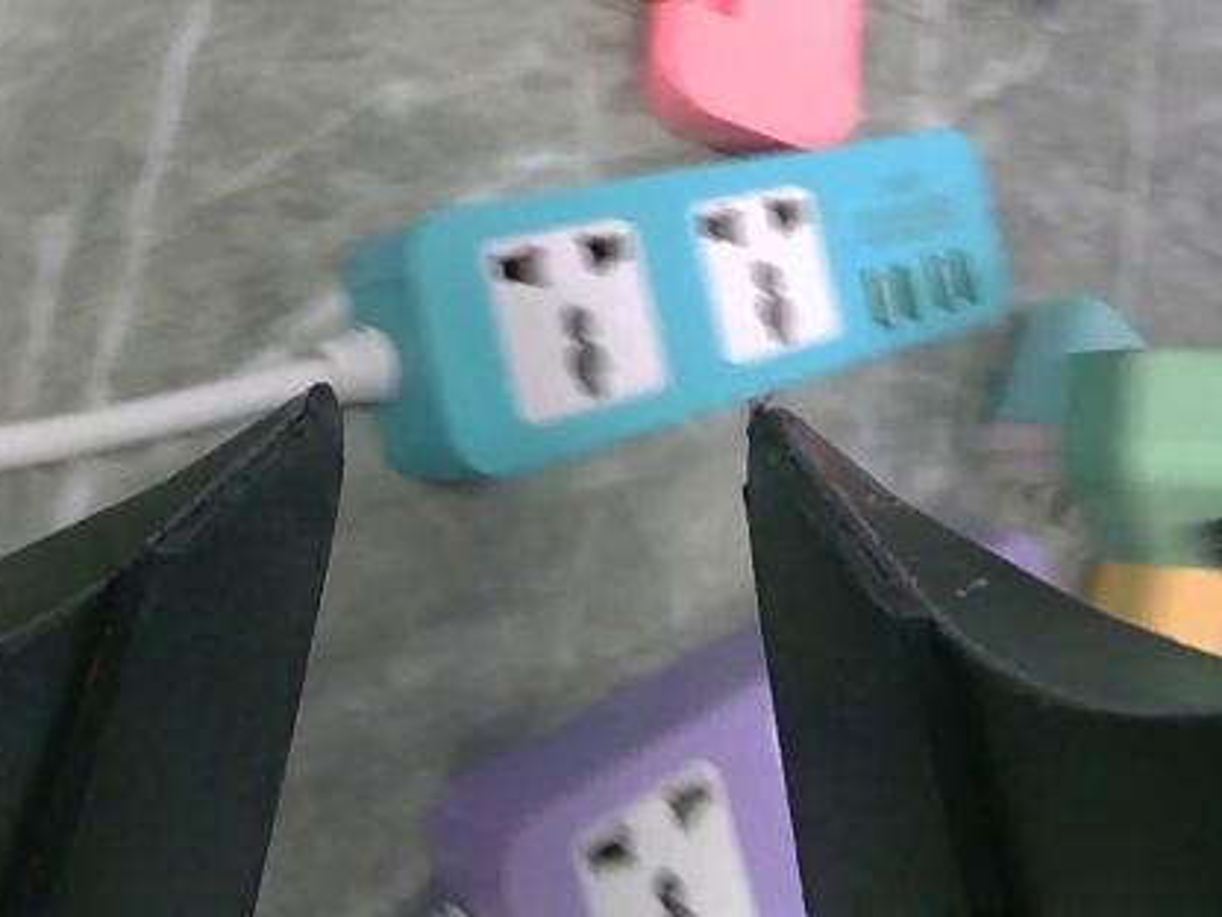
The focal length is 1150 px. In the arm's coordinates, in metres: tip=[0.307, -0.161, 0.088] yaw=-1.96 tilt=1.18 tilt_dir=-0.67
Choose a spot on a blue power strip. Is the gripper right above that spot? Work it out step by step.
Blue power strip: pixel (568, 324)
Where the gripper would land: (313, 456)
Error right in the picture ≈ 0.037 m
Error up in the picture ≈ 0.025 m
Picture right, in the arm's axes = (cos(yaw), sin(yaw)) = (cos(-1.96), sin(-1.96)) = (-0.379, -0.925)
Picture up, in the arm's axes = (-sin(yaw), cos(yaw)) = (0.925, -0.379)
Move = error right × picture right + error up × picture up = 0.037 × (-0.379, -0.925) + 0.025 × (0.925, -0.379) = (0.009, -0.044) m
Target = tip + move = (0.307, -0.161) + (0.009, -0.044) = (0.316, -0.205) m
Distance to move = √(0.009² + (-0.044)²) = 0.045 m
Lined up (within 0.02 m)? 0.045 ≥ 0.02, so no
